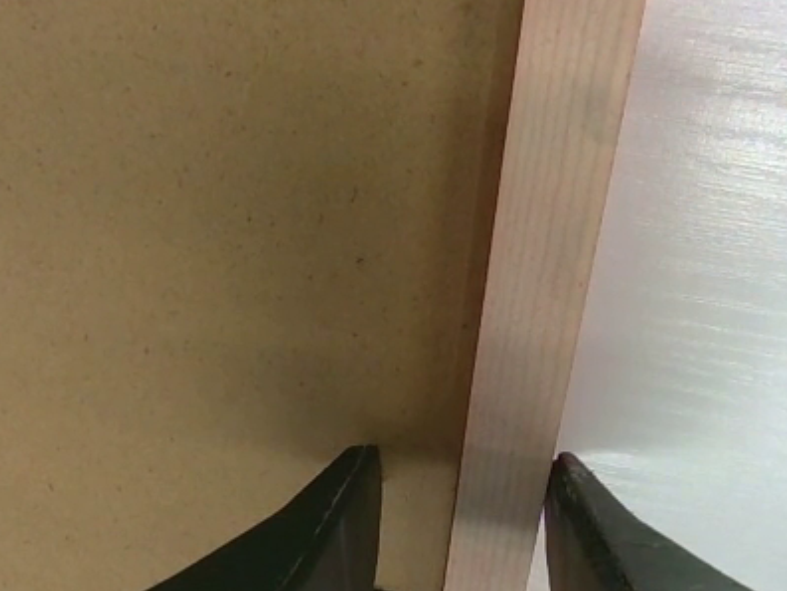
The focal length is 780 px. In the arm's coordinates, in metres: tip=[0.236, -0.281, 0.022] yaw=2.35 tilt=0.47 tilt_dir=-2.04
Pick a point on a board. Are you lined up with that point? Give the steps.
Board: pixel (126, 196)
Spot straight below the gripper: (458, 473)
Error right in the image: about -0.056 m
Error up in the image: about 0.053 m
Image right, in the arm's axes = (cos(yaw), sin(yaw)) = (cos(2.35), sin(2.35)) = (-0.703, 0.711)
Image up, in the arm's axes = (-sin(yaw), cos(yaw)) = (-0.711, -0.703)
Move = error right * image right + error up * image up = -0.056 * (-0.703, 0.711) + 0.053 * (-0.711, -0.703) = (0.002, -0.077) m
Goal = tip + move = (0.236, -0.281) + (0.002, -0.077) = (0.238, -0.358) m
Distance to move = sqrt(0.002^2 + (-0.077)^2) = 0.077 m
Lined up (within 0.02 m)? 0.077 >= 0.02, so no
